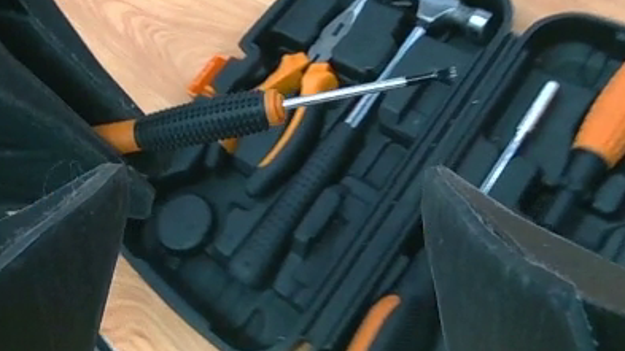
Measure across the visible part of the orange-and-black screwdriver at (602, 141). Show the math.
Real span ≈ 2.4 cm
Opposite edges: (581, 127), (624, 156)
Apparent span = sqrt((624 - 581)^2 + (156 - 127)^2) = 52 px
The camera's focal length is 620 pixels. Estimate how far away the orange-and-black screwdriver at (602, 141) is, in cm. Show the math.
Depth = focal length * real span / apparent span = 620 * 2.4 / 52 = 28.6 cm
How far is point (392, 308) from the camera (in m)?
0.28
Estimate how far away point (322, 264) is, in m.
0.32
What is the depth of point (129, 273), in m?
0.38
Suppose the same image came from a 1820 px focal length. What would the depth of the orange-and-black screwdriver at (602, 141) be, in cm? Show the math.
Depth = focal length * real span / apparent span = 1820 * 2.4 / 52 = 84.0 cm
